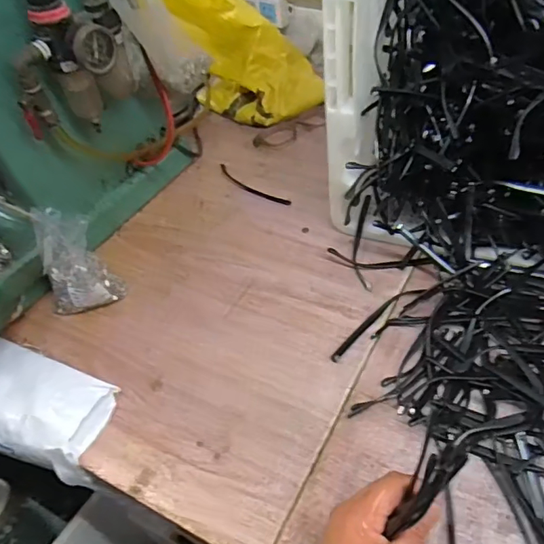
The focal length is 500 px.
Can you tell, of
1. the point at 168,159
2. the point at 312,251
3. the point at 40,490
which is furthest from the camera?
the point at 40,490

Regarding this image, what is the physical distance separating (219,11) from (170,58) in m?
0.241

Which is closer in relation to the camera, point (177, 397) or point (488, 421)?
point (488, 421)

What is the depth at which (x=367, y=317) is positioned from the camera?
52.6 cm

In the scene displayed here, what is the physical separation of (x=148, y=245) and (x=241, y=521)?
14.25 inches

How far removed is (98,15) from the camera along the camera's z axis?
52.9 cm

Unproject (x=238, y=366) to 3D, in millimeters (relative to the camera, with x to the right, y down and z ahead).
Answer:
(-33, 97, 518)

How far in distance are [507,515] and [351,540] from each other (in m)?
0.146

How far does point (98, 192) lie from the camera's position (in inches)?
25.87

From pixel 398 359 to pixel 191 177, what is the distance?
1.351 feet

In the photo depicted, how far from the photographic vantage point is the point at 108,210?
668 millimetres

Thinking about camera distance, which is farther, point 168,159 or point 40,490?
point 40,490

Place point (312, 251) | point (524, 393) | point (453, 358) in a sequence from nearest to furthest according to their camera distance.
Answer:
point (524, 393) → point (453, 358) → point (312, 251)

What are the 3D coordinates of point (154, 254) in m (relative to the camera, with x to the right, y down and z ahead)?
(-0.143, -0.022, 0.644)

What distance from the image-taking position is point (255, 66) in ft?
2.581

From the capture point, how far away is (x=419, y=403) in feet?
1.449

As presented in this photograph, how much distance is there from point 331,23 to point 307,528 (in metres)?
0.430

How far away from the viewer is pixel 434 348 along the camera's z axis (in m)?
0.489

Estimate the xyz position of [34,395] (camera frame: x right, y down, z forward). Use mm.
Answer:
(-233, 123, 523)

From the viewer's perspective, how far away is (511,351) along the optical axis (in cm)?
45.3

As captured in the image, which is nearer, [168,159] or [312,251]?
[312,251]

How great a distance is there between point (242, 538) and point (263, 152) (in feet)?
1.725

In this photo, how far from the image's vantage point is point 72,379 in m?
0.522
